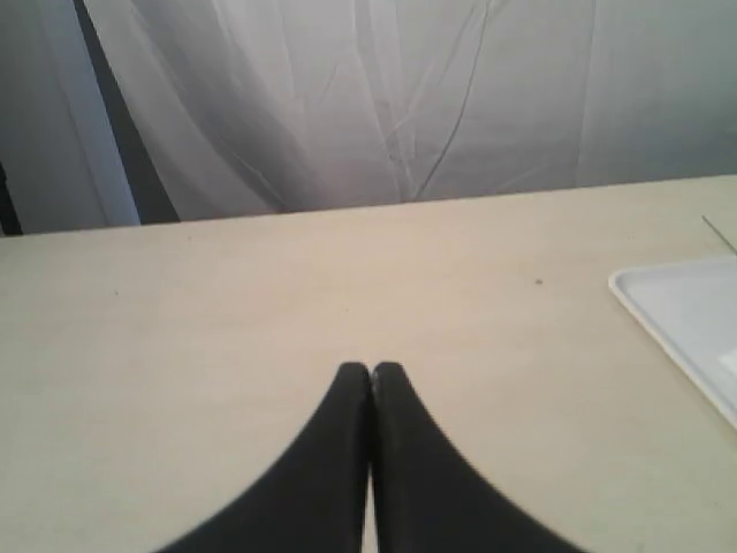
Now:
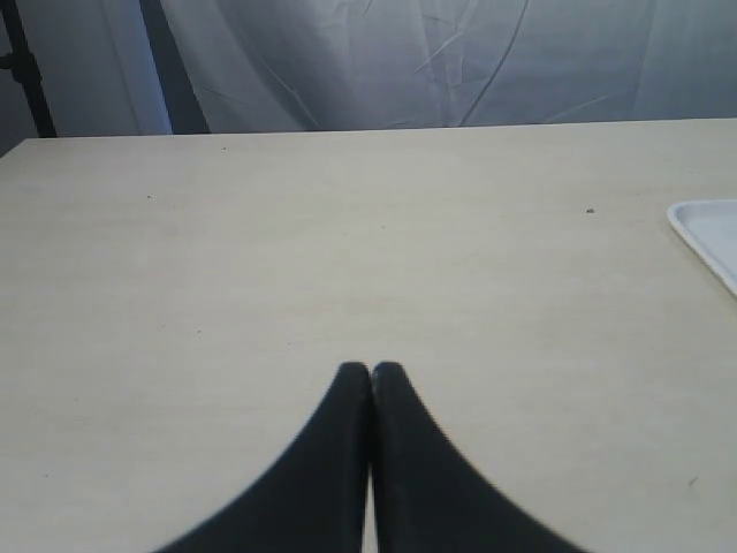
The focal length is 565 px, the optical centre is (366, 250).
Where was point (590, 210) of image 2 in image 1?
[538, 280]
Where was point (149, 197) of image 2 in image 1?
[116, 294]
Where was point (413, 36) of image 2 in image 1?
[367, 119]
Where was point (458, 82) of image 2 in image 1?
[413, 158]
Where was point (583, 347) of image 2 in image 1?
[539, 422]
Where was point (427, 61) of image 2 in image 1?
[382, 141]
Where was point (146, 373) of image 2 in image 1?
[117, 483]
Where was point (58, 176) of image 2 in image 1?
[24, 277]
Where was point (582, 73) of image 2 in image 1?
[525, 145]
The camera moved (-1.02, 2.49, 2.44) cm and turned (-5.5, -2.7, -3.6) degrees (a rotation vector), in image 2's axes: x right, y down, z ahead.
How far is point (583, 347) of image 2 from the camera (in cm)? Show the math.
In image 1: (539, 422)
Lens distortion: small
Without the rotation = (539, 422) rotated by (5.5, 2.7, 3.6) degrees = (554, 378)
Parallax in y = 378 − 347 = 31 px
Pixels from centre = 378 − 250 = 128 px
Depth = (focal length × move down − pixels from centre × move ahead) / parallax = (565 × 2.49 − 128 × 2.44) / 31 = (1406.85 − 312.32) / 31 = 1094.53 / 31 = 35.3 cm
